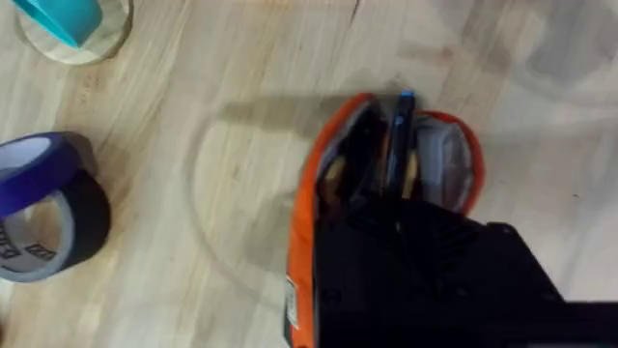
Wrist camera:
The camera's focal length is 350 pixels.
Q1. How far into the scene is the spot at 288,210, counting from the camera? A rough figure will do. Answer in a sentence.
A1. The distance between the lens and the spot at 288,210 is 0.31 meters.

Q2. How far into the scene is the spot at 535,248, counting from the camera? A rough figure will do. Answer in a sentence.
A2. The distance between the lens and the spot at 535,248 is 0.30 meters.

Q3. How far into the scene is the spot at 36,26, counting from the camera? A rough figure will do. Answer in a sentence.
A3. The distance between the lens and the spot at 36,26 is 0.31 meters.

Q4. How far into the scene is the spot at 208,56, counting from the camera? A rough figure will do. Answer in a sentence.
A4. The distance between the lens and the spot at 208,56 is 0.31 meters.

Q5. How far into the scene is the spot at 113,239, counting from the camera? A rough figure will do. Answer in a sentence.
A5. The distance between the lens and the spot at 113,239 is 0.33 meters.

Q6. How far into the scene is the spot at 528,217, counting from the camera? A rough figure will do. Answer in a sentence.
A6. The distance between the lens and the spot at 528,217 is 0.30 meters.

